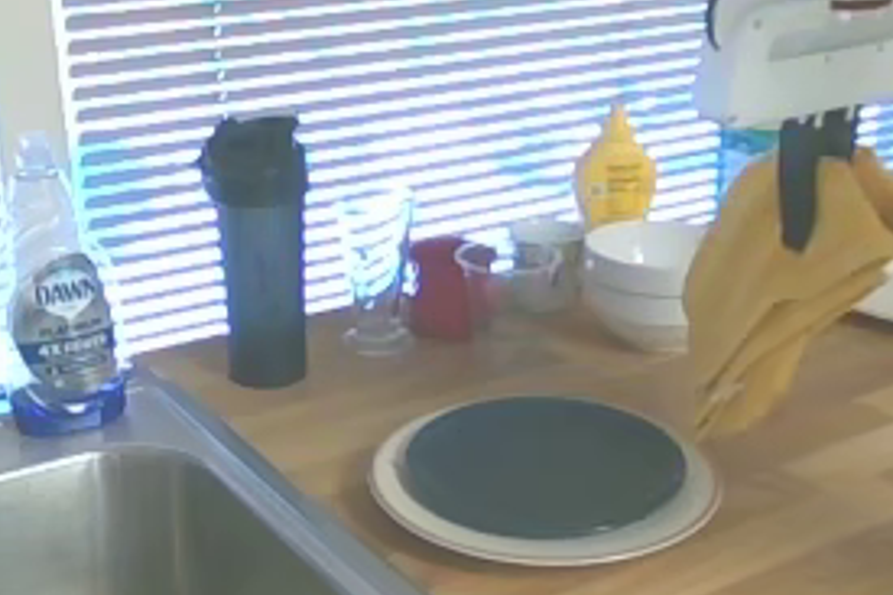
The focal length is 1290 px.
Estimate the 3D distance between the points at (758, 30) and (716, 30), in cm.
2.4
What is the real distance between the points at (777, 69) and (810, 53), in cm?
2.6
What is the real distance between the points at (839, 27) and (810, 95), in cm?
4.3
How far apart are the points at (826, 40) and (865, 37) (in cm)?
3.0
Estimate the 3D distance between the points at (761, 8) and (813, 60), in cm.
5.9
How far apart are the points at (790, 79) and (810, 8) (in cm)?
4.2
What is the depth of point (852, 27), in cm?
79.9
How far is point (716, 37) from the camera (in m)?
0.77
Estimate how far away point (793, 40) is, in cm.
78.3
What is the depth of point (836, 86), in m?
0.81
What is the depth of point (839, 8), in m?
0.78
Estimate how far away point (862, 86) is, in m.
0.82
